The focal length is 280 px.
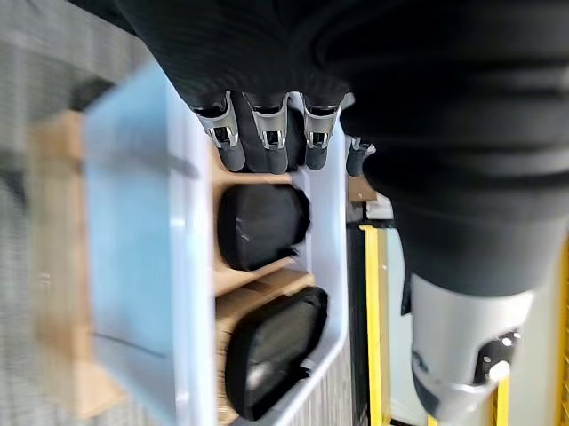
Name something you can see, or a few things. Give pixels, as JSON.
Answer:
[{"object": "box wall", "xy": [132, 223]}]

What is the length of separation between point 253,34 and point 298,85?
0.024m

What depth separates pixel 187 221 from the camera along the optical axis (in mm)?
222

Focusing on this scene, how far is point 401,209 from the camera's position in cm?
6.3

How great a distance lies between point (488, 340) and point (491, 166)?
0.041 m

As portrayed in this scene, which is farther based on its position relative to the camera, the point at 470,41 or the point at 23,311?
the point at 23,311

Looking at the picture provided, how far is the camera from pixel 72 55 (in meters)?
0.527

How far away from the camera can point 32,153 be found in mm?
479

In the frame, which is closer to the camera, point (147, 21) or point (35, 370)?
point (147, 21)

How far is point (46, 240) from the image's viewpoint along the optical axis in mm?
446

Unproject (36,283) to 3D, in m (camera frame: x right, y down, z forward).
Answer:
(-0.432, 0.092, 0.471)

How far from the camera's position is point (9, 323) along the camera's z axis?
0.446 metres

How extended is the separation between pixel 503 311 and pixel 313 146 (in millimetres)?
125

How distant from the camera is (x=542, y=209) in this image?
0.163ft

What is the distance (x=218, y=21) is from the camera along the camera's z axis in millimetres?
61

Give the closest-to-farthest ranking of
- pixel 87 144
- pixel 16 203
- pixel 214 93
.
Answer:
pixel 214 93 < pixel 87 144 < pixel 16 203

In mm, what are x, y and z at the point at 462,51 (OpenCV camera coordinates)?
(26, -27, 42)

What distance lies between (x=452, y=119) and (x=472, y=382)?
0.210 ft
